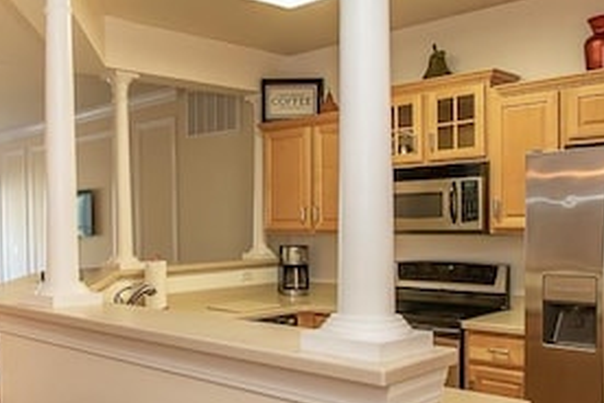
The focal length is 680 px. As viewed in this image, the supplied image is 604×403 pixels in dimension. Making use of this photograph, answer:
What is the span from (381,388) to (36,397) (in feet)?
4.88

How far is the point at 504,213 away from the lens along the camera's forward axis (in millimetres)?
3903

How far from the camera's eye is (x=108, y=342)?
194cm

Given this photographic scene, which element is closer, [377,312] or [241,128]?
[377,312]

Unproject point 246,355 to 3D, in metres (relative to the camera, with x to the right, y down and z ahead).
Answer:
(-0.13, 0.35, 1.51)

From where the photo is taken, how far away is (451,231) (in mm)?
4068

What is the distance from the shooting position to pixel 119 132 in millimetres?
4037

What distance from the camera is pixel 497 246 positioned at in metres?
4.20

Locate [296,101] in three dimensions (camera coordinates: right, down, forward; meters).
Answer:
(-0.07, -0.67, 4.82)

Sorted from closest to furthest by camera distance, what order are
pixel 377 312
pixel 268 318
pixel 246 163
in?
pixel 377 312
pixel 268 318
pixel 246 163

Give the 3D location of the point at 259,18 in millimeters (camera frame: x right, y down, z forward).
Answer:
(-277, -1071, 4136)

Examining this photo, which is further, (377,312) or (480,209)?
(480,209)

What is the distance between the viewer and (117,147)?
157 inches

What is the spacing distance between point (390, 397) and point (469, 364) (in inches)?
95.8

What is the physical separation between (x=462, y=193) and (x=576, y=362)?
3.85ft

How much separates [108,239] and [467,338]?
4.26 meters

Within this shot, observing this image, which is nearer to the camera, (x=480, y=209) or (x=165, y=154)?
(x=480, y=209)

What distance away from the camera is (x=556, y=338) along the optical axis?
3219 mm

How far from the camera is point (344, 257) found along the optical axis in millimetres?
1515

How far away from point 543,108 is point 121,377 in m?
2.70

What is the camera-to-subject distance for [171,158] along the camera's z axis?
5843 millimetres

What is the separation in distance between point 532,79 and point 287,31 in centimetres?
146

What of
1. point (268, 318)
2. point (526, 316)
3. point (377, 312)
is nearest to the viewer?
point (377, 312)
